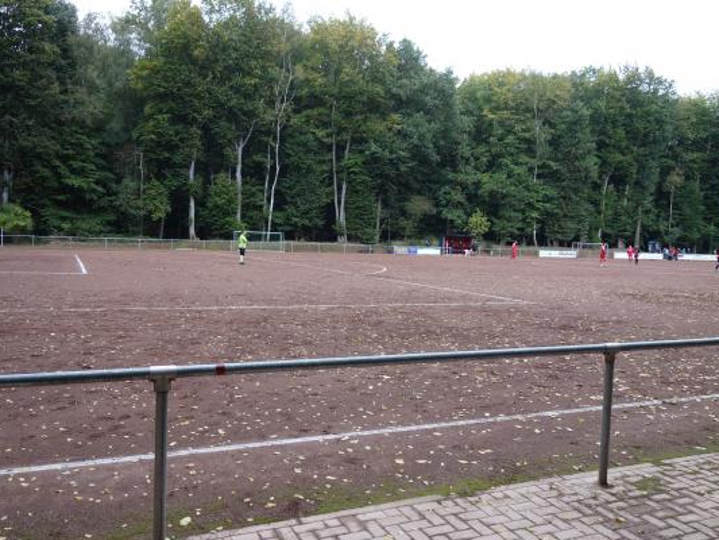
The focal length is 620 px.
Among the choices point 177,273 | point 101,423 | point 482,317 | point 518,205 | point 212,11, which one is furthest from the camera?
point 518,205

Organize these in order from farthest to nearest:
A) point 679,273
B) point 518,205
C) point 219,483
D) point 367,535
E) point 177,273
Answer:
point 518,205 > point 679,273 > point 177,273 > point 219,483 > point 367,535

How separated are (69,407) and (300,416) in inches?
98.9

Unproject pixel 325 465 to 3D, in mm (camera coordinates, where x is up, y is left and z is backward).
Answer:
(-1644, 285, -5256)

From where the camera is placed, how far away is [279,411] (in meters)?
6.80

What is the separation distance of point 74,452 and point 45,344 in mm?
5164

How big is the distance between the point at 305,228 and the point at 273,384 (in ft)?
213

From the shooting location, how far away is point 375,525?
4001mm

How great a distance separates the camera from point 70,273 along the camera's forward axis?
81.2 feet

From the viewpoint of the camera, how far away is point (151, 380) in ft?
11.2

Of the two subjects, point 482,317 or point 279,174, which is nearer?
point 482,317

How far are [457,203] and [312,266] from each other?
43.6 m

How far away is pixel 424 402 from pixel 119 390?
3626mm

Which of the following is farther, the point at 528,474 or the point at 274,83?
the point at 274,83

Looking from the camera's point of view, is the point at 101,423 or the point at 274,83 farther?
the point at 274,83

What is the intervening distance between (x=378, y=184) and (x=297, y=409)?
67.3 metres

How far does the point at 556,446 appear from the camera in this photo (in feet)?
19.4

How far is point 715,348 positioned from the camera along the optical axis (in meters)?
11.4

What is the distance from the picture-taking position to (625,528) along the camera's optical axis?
408cm

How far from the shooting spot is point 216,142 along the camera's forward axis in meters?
66.3

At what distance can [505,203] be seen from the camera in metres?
78.2

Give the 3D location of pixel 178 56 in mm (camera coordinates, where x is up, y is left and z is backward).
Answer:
(21692, 18339, -63119)

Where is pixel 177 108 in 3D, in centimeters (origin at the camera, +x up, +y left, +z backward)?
(1608, 1817, -6206)
